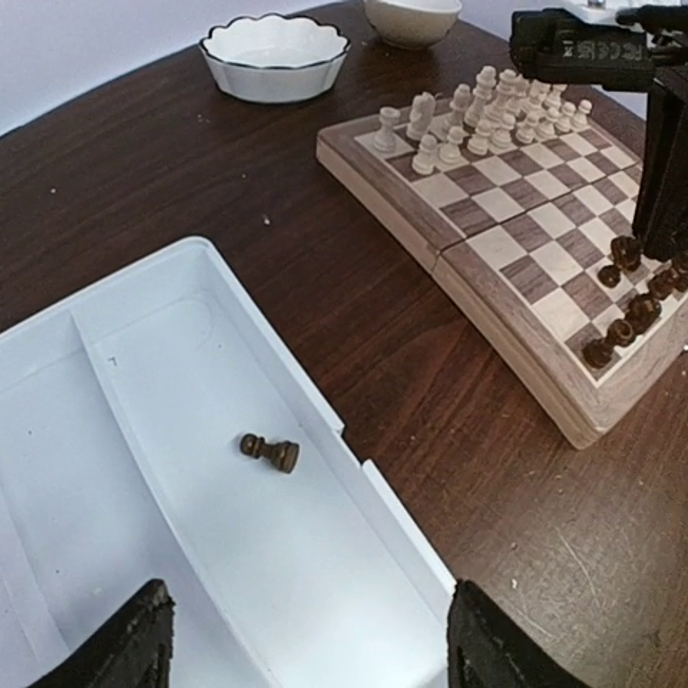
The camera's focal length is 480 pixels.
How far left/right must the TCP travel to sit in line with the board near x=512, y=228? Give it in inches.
About 5.2 in to the right, I think.
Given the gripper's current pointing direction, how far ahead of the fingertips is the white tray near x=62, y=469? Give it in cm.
The white tray near x=62, y=469: 11.5 cm.
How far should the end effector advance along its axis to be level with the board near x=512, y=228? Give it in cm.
The board near x=512, y=228: 24.2 cm.
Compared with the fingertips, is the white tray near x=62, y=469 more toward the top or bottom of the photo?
The white tray near x=62, y=469 is nearer the top of the photo than the fingertips.
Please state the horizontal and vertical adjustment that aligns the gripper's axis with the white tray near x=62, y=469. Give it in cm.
It's 12.8 cm to the left and 5.7 cm down in the gripper's frame.
